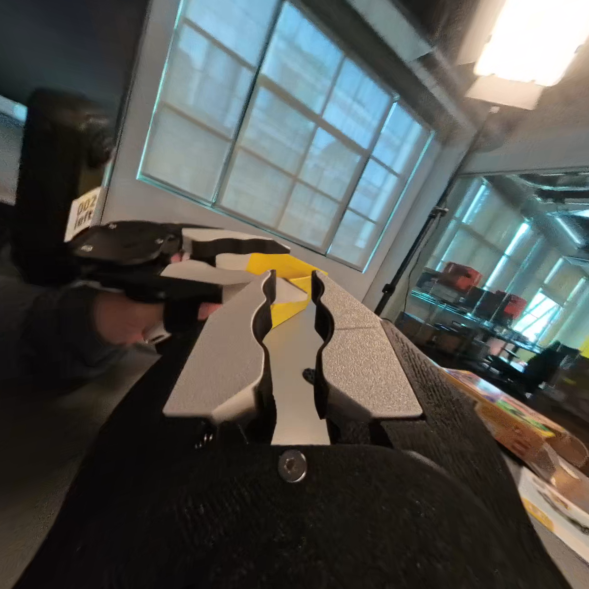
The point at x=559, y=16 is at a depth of 60cm.
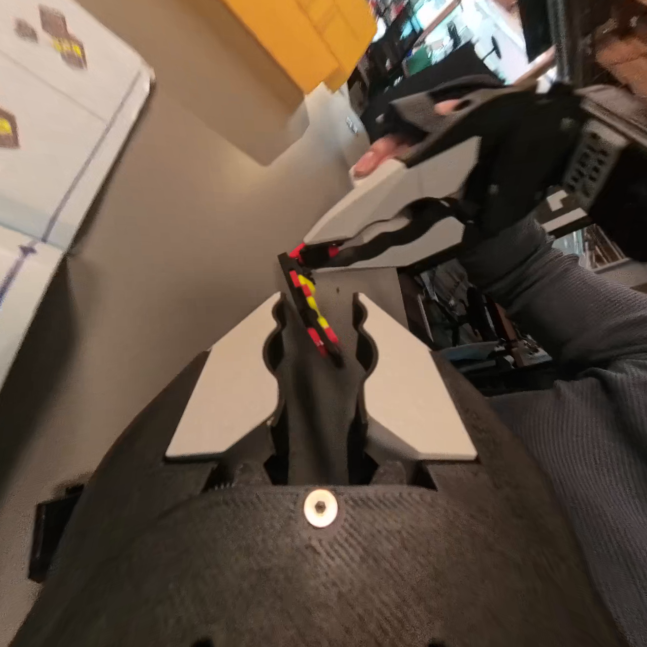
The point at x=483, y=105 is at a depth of 13cm.
